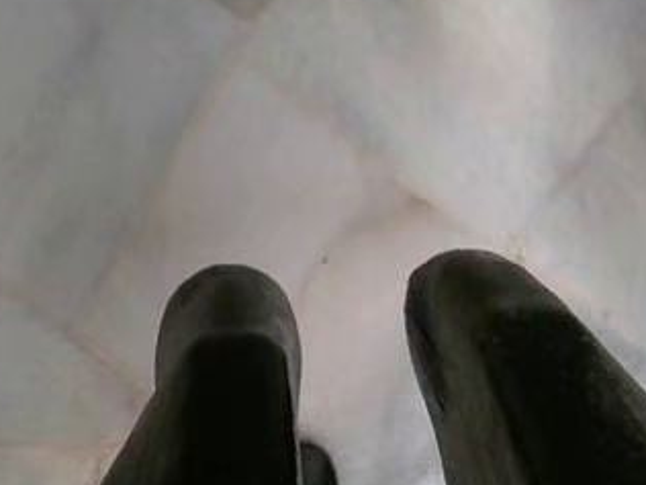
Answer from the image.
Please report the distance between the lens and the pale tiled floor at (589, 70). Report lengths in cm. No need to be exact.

70

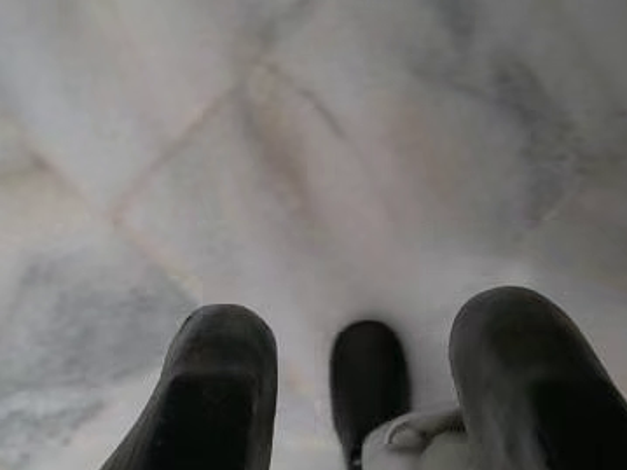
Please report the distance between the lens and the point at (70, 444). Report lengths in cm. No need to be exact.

66

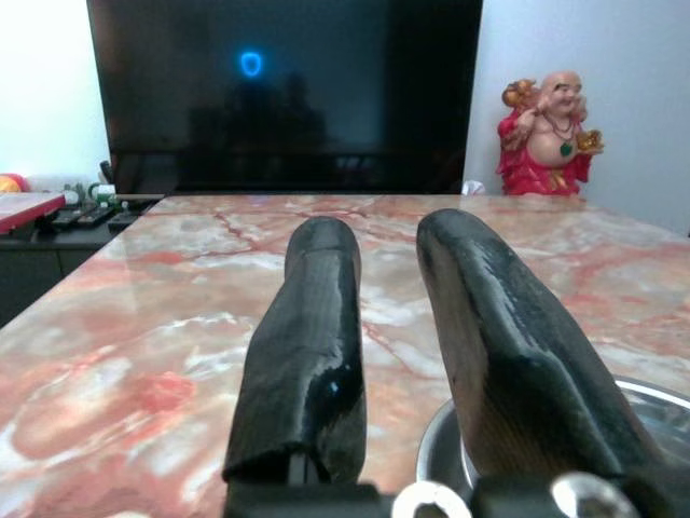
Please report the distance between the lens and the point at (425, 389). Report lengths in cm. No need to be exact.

31

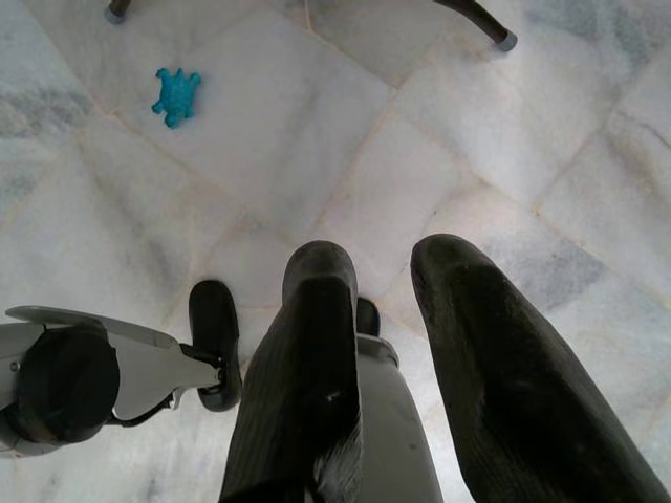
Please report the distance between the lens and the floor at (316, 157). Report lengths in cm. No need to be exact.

66

